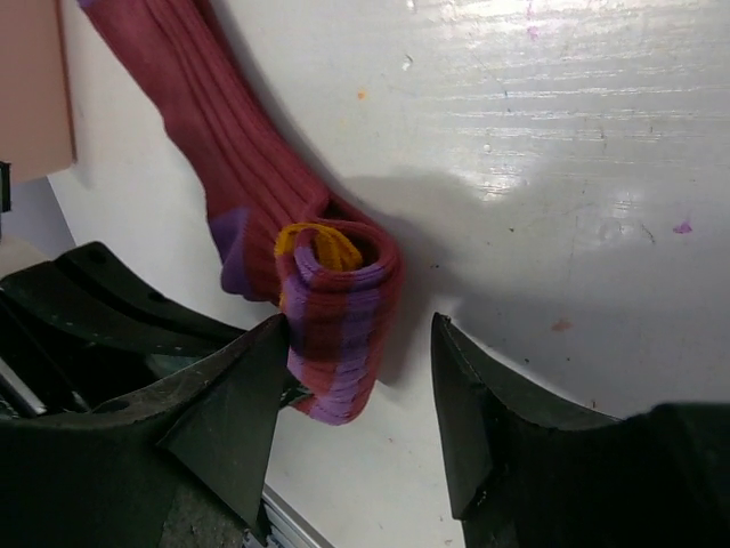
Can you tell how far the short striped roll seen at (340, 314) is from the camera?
Somewhere near 142 millimetres.
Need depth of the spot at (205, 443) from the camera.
The depth is 79 millimetres.
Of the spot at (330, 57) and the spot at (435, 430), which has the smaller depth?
It's the spot at (330, 57).
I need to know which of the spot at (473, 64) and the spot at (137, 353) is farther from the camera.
The spot at (137, 353), it's more distant.
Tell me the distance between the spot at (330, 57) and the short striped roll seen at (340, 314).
The distance is about 83 millimetres.
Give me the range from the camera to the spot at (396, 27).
Depth: 124 millimetres.
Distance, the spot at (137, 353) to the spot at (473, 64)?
About 166 millimetres, straight-line.
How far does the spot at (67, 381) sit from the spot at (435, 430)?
About 147 millimetres apart.
